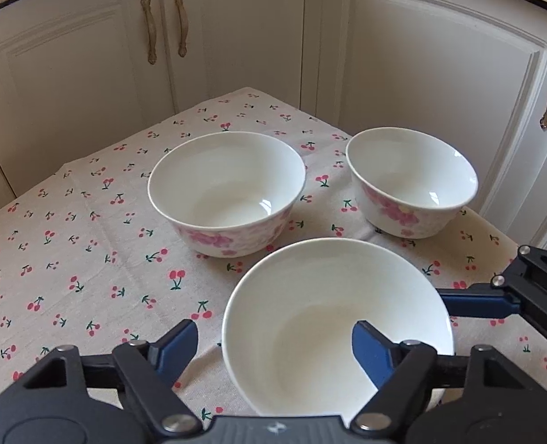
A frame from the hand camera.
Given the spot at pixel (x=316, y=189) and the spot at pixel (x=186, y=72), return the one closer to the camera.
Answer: the spot at pixel (x=316, y=189)
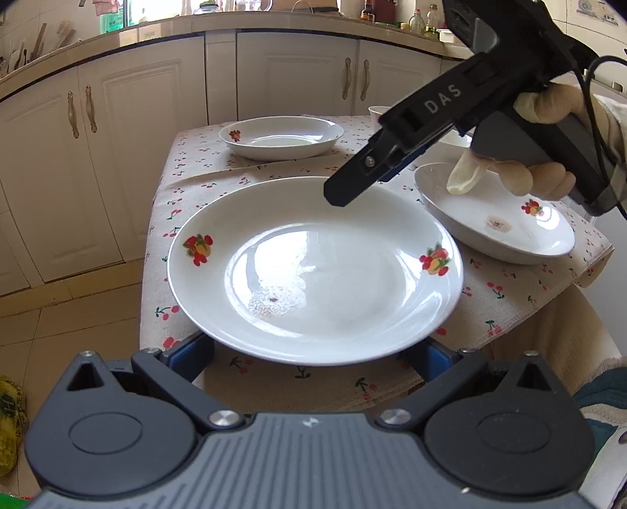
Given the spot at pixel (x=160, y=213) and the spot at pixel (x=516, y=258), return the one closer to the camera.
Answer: the spot at pixel (x=516, y=258)
